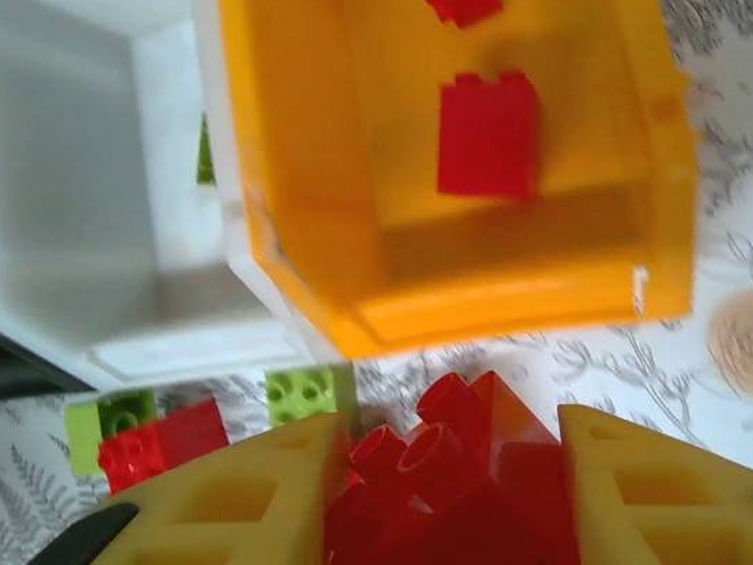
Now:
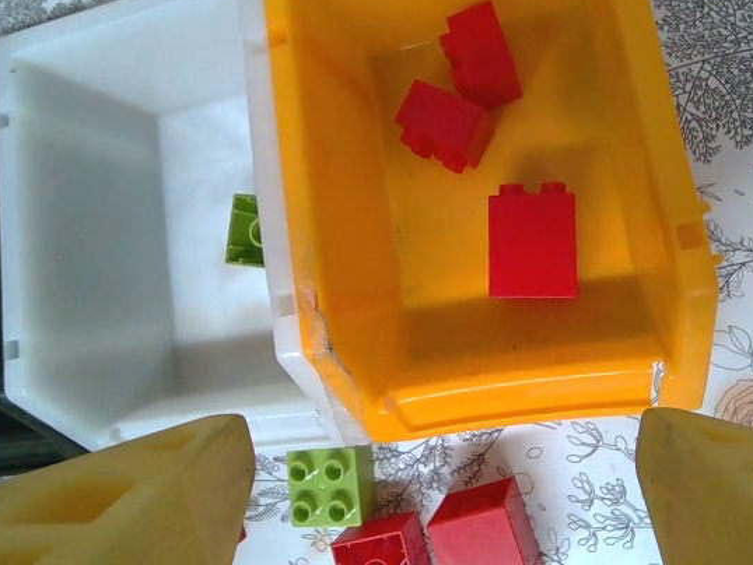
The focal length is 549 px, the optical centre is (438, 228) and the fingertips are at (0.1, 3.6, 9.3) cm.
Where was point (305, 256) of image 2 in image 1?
[252, 155]
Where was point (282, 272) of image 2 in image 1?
[229, 172]
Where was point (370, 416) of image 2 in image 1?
[336, 329]
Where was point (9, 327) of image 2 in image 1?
out of view
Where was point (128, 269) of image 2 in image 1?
[102, 194]
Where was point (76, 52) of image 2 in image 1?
out of view
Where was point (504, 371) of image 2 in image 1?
[476, 281]
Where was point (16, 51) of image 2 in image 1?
out of view
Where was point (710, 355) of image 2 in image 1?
[696, 257]
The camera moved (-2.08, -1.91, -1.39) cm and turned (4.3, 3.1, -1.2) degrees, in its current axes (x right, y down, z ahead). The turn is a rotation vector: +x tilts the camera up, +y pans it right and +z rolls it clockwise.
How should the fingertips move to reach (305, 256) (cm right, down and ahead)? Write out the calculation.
In image 1: (252, 155)
Lens distortion: small
With the camera's turn undone = (252, 155) rotated by (-4.3, -3.1, 1.2) degrees = (221, 191)
Disparity in x = 221 - 305 = -84 px
Pixels from centre = 221 - 438 = -217 px
Depth = (focal length · move right - pixels from centre · move ahead) / disparity = (549 · (-2.08) - (-217) · (-1.39)) / (-84) = (-1141.92 - 301.63) / (-84) = -1443.55 / (-84) = 17.2 cm
Right of the camera = (x - centre x) · depth / focal length = (305 - 438) · 17.2 / 549 = -4.2 cm
Down from the camera = (y - centre y) · depth / focal length = (256 - 228) · 17.2 / 549 = 0.9 cm
Offset = (right, down, depth) - fingertips = (-4.2, 0.9, 17.2) - (0.1, 3.6, 9.3) = (-4.3, -2.7, 7.9) cm
If I closed now, would that point be between the fingertips? no
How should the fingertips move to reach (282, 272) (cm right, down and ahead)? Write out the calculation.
In image 1: (229, 172)
Lens distortion: small
With the camera's turn undone = (229, 172) rotated by (-4.3, -3.1, 1.2) degrees = (196, 208)
Disparity in x = 196 - 282 = -86 px
Pixels from centre = 196 - 438 = -242 px
Depth = (focal length · move right - pixels from centre · move ahead) / disparity = (549 · (-2.08) - (-242) · (-1.39)) / (-86) = (-1141.92 - 336.38) / (-86) = -1478.3 / (-86) = 17.2 cm
Right of the camera = (x - centre x) · depth / focal length = (282 - 438) · 17.2 / 549 = -4.9 cm
Down from the camera = (y - centre y) · depth / focal length = (272 - 228) · 17.2 / 549 = 1.4 cm
Offset = (right, down, depth) - fingertips = (-4.9, 1.4, 17.2) - (0.1, 3.6, 9.3) = (-5.0, -2.2, 7.9) cm
If I closed now, would that point be between the fingertips? no
